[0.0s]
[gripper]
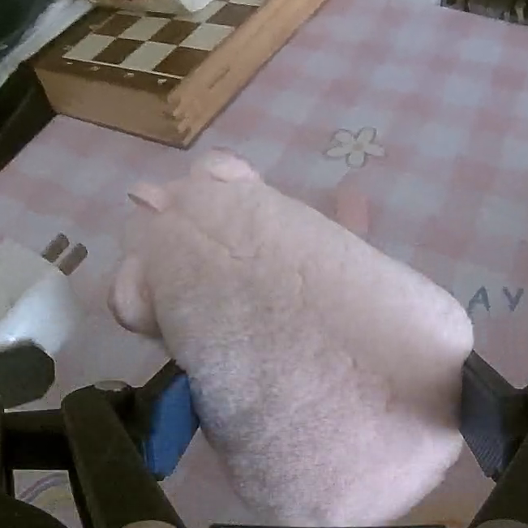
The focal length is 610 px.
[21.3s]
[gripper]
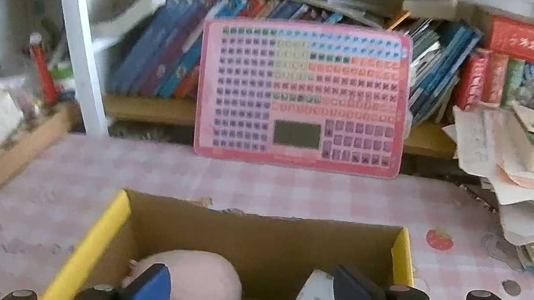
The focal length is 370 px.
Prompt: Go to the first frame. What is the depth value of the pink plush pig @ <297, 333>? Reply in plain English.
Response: Its depth is about 11 cm.

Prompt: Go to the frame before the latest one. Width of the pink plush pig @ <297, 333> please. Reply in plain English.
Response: About 5 cm across.

